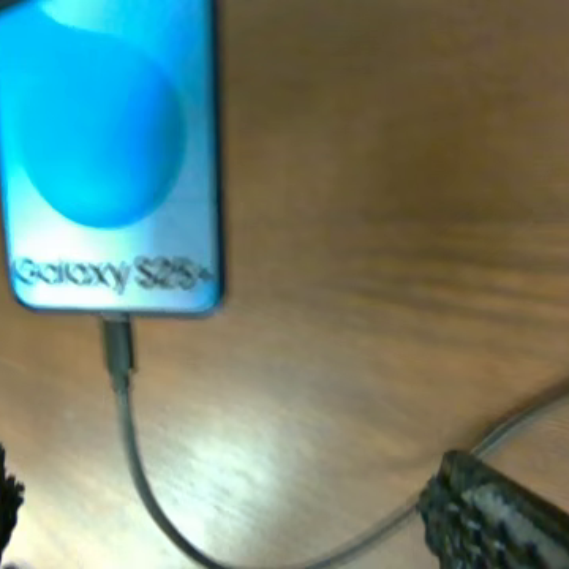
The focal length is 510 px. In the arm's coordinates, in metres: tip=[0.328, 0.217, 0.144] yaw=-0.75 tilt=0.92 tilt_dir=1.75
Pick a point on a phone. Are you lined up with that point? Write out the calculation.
Phone: pixel (100, 64)
Where the gripper would land if lowered straight down: (510, 390)
Offset right in the picture ≈ -0.060 m
Offset up in the picture ≈ 0.103 m
Picture right, in the arm's axes = (cos(yaw), sin(yaw)) = (cos(-0.75), sin(-0.75)) = (0.732, -0.682)
Picture up, in the arm's axes = (-sin(yaw), cos(yaw)) = (0.682, 0.732)
Move = offset right × picture right + offset up × picture up = -0.060 × (0.732, -0.682) + 0.103 × (0.682, 0.732) = (0.026, 0.116) m
Goal = tip + move = (0.328, 0.217) + (0.026, 0.116) = (0.354, 0.333) m
Length of the move = √(0.026² + 0.116²) = 0.119 m
Lined up (within 0.02 m)? 0.119 ≥ 0.02, so no
